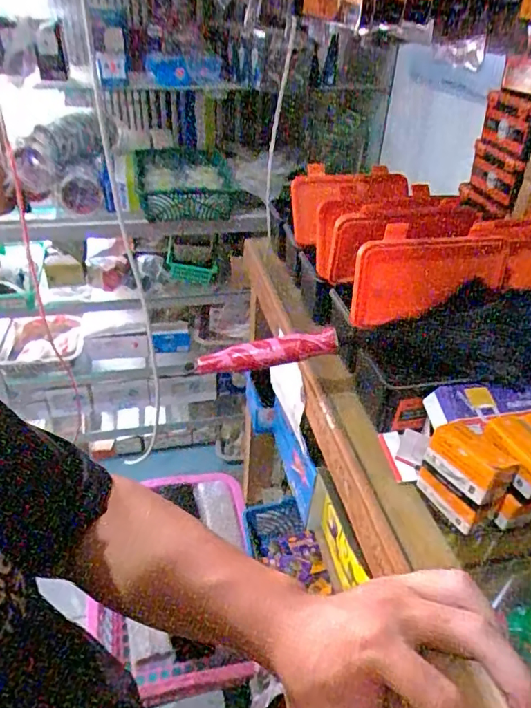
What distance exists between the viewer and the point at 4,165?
1.14 m

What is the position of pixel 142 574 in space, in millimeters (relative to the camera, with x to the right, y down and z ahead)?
(-81, 146, 330)

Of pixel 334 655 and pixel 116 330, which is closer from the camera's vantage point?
pixel 334 655

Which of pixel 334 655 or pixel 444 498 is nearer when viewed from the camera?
pixel 334 655

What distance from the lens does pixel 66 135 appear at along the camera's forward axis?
113.8 cm

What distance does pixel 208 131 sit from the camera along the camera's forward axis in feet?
4.35

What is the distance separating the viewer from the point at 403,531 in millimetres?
365

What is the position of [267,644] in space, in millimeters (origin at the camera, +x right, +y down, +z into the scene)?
(1, 160, 275)

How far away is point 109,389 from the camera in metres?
1.50

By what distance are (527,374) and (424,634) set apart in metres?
0.25

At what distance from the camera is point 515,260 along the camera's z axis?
18.66 inches

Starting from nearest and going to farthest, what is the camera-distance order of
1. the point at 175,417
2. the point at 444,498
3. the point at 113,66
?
the point at 444,498, the point at 113,66, the point at 175,417

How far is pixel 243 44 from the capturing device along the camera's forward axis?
3.364 ft

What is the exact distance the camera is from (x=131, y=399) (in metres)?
1.53

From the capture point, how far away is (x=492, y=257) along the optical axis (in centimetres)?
45.7

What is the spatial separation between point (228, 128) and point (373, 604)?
1243 millimetres

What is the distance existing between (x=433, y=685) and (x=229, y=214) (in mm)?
1110

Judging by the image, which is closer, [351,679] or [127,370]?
[351,679]

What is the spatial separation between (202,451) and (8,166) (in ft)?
3.27

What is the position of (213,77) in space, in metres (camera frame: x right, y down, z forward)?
(-0.121, -0.653, 1.177)

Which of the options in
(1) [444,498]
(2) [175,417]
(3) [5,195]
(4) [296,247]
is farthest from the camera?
(2) [175,417]

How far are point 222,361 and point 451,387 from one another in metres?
0.19

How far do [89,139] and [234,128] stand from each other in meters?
0.35
